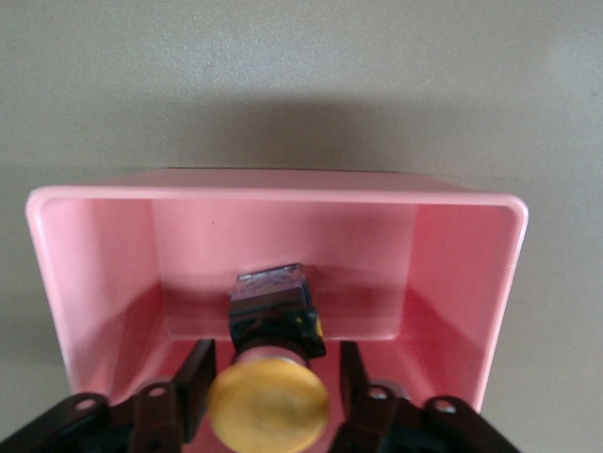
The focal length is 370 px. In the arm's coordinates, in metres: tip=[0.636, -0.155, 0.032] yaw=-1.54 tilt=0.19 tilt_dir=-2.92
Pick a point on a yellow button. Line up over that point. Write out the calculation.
Yellow button: pixel (268, 407)
Where the gripper would land: (280, 316)
Error right in the picture ~ -0.002 m
Error up in the picture ~ 0.017 m (as if seen from straight overhead; perspective puts the point's pixel below the landing spot)
Picture right, in the arm's axes = (cos(yaw), sin(yaw)) = (cos(-1.54), sin(-1.54)) = (0.031, -1.000)
Picture up, in the arm's axes = (-sin(yaw), cos(yaw)) = (1.000, 0.031)
Move = error right * picture right + error up * picture up = -0.002 * (0.031, -1.000) + 0.017 * (1.000, 0.031) = (0.017, 0.003) m
Target = tip + move = (0.636, -0.155) + (0.017, 0.003) = (0.653, -0.152) m
Length of the move = sqrt(0.017**2 + 0.003**2) = 0.017 m
Lined up before the move (within 0.02 m)? 0.017 < 0.02, so yes
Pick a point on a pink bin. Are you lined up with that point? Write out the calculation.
Pink bin: pixel (95, 274)
Where the gripper would land: (280, 316)
Error right in the picture ~ -0.063 m
Error up in the picture ~ 0.052 m
Picture right, in the arm's axes = (cos(yaw), sin(yaw)) = (cos(-1.54), sin(-1.54)) = (0.031, -1.000)
Picture up, in the arm's axes = (-sin(yaw), cos(yaw)) = (1.000, 0.031)
Move = error right * picture right + error up * picture up = -0.063 * (0.031, -1.000) + 0.052 * (1.000, 0.031) = (0.050, 0.065) m
Target = tip + move = (0.636, -0.155) + (0.050, 0.065) = (0.686, -0.090) m
Length of the move = sqrt(0.050**2 + 0.065**2) = 0.082 m
Lined up (within 0.02 m)? 0.082 >= 0.02, so no
